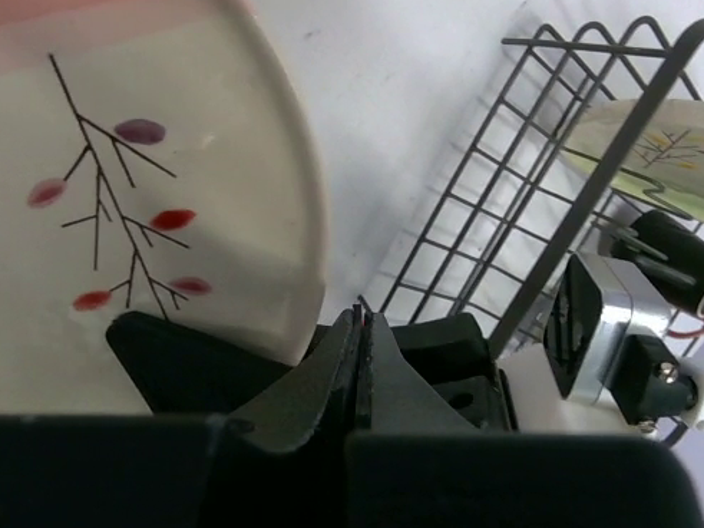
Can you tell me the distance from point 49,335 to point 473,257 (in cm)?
27.3

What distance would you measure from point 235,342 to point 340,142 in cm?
13.7

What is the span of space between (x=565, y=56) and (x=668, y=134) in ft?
0.268

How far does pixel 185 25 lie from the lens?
0.151 meters

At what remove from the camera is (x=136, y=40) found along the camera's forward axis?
15.2cm

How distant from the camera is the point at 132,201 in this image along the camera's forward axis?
173 mm

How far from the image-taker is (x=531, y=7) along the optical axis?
313 millimetres

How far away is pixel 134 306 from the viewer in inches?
7.40

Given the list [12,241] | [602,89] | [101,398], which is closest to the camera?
[12,241]

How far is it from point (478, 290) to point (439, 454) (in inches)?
15.68

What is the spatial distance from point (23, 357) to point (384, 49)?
0.205 meters

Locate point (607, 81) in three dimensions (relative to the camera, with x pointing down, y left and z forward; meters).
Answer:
(-0.127, -0.178, 0.377)

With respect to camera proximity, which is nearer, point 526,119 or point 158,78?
point 158,78

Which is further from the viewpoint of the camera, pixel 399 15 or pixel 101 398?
pixel 399 15

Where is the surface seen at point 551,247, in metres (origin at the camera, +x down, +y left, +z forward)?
(-0.007, -0.089, 0.245)

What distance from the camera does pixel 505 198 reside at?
14.97 inches

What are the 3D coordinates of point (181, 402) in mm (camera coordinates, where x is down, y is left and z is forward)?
(44, 54, 183)

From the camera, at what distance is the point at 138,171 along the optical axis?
16.9 centimetres

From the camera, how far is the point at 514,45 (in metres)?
0.319

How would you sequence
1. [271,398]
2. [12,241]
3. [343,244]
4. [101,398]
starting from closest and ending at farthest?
1. [271,398]
2. [12,241]
3. [101,398]
4. [343,244]

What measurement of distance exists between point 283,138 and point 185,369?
0.078 meters

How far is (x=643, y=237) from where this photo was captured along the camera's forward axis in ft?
1.471

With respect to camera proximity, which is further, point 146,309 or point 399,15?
point 399,15
